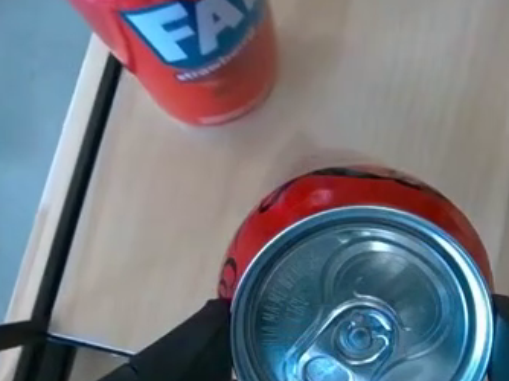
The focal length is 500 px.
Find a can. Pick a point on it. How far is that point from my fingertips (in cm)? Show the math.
Where the fingertips would meet: at (358, 324), depth ≈ 11.0 cm
Can: at (355, 281), depth ≈ 8.8 cm
Forward = object depth - fingertip depth = 8.8 - 11.0 = -2.2 cm
Right of the fingertips ≈ -0.2 cm
Down from the fingertips ≈ -1.1 cm
Straight-line distance = √(forward² + right² + down²) = √((-2.2)² + (-0.2)² + (-1.1)²) = 2.5 cm
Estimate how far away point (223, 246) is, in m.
0.215
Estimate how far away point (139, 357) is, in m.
0.077
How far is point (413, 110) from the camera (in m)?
0.220
